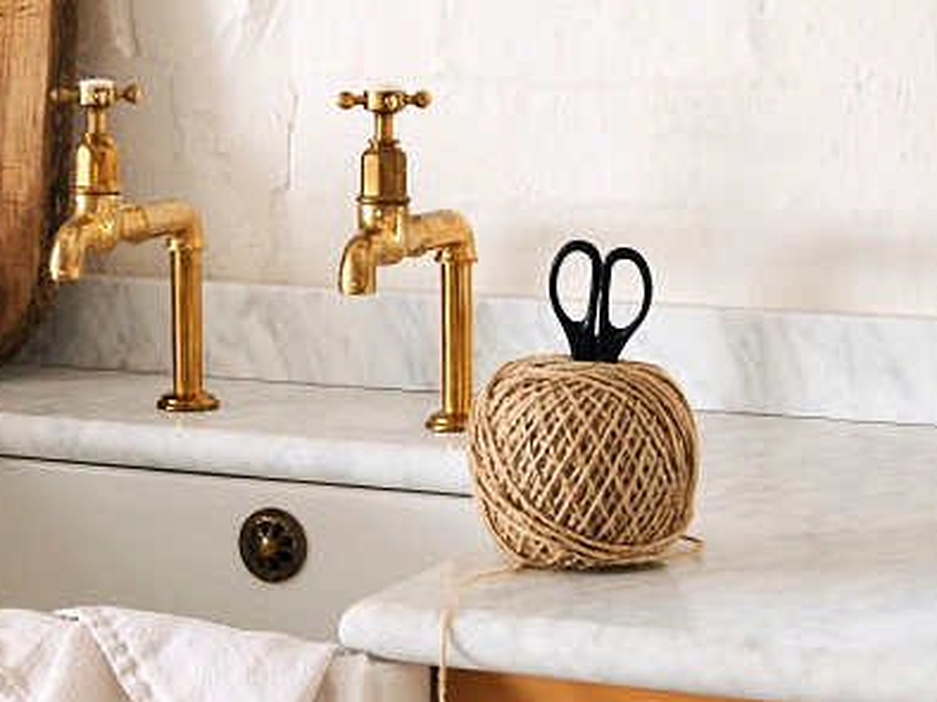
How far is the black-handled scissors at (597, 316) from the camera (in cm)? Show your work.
Edge pixels: (590, 241), (590, 363)
Physical size across the line of sight ≈ 6.9 cm
Size in pixels = 363 - 241 = 122 px
Focal length ≈ 2630 px
Distance = focal length · physical size / size in pixels = 2630 · 6.9 / 122 = 148.7 cm
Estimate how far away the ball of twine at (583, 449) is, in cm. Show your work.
Edge pixels: (468, 462), (698, 462)
Physical size across the line of sight ≈ 11.9 cm
Size in pixels = 698 - 468 = 230 px
Distance = focal length · physical size / size in pixels = 2630 · 11.9 / 230 = 136.1 cm
